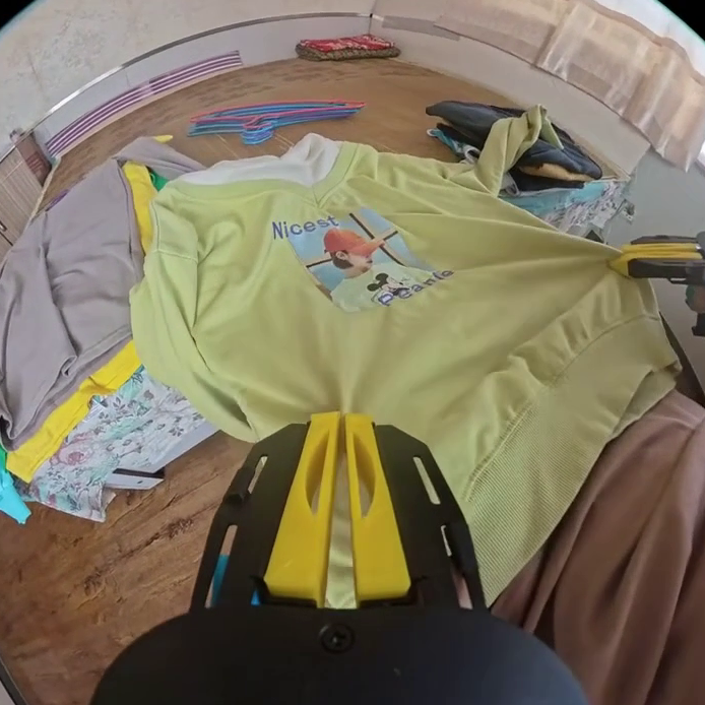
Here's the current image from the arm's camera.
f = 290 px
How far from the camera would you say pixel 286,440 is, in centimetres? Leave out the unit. 9.9
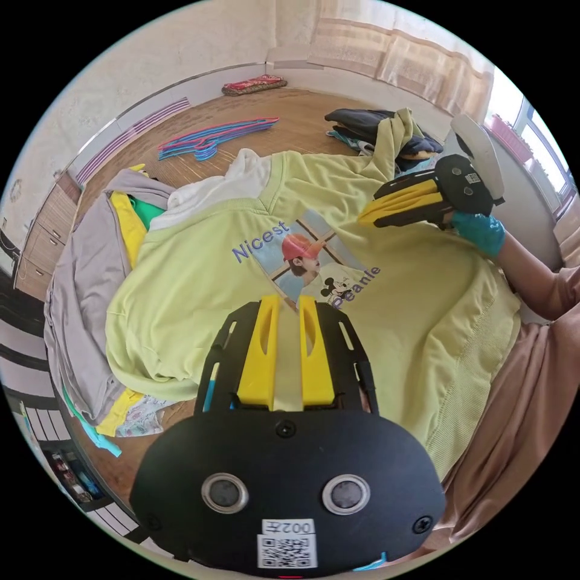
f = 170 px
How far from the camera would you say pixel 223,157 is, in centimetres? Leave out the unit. 35.4
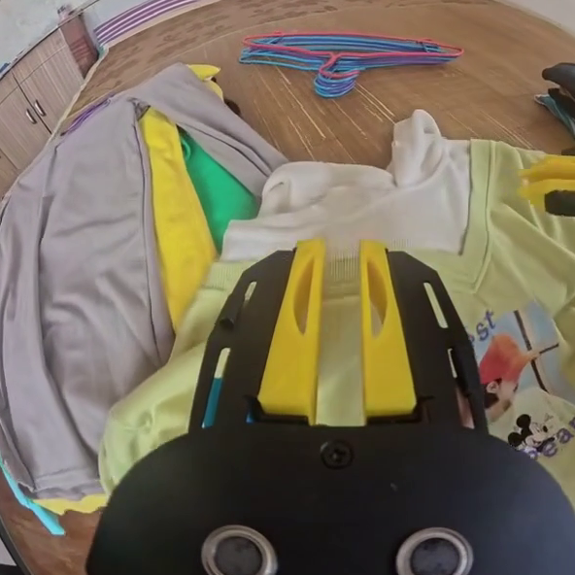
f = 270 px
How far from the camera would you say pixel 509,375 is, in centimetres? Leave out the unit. 17.2
